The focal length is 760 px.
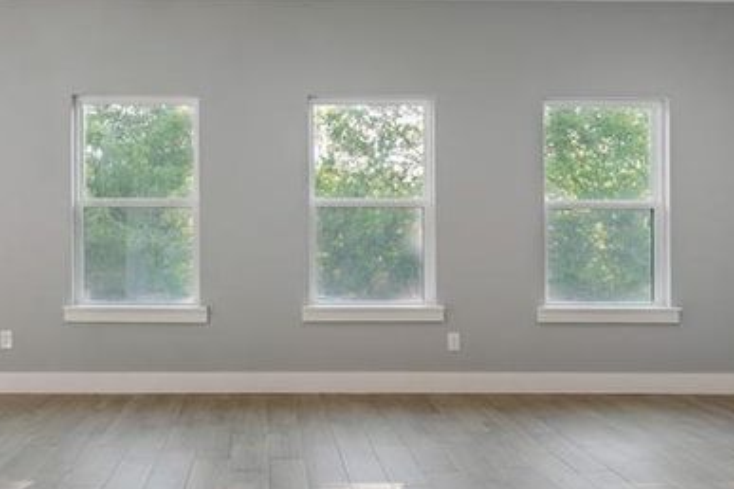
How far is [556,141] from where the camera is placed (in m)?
5.89

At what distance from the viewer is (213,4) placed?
17.7 feet

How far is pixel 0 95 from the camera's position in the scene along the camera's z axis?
5.13 metres

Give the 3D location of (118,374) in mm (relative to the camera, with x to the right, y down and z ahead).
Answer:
(-1805, 933, 5221)

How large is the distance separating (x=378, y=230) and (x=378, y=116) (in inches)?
33.1

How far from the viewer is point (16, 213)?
5.15 m

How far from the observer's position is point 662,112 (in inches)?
237

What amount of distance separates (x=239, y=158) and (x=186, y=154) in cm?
40

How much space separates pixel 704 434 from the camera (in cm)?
464

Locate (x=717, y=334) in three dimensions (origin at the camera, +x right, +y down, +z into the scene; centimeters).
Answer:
(245, 66, 595)

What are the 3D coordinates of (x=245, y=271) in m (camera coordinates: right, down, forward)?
(-0.91, 0.20, 5.41)

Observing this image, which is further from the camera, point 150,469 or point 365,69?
point 365,69

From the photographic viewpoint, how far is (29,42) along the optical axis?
5168 mm

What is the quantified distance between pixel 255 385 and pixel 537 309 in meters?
2.11

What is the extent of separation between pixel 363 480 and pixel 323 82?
3065 millimetres

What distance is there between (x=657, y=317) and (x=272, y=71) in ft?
10.8

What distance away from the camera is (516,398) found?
5481 millimetres

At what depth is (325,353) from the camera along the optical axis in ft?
17.9

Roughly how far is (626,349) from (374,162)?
2.26 metres

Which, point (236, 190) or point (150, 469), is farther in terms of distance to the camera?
point (236, 190)

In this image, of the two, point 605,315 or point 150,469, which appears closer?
point 150,469
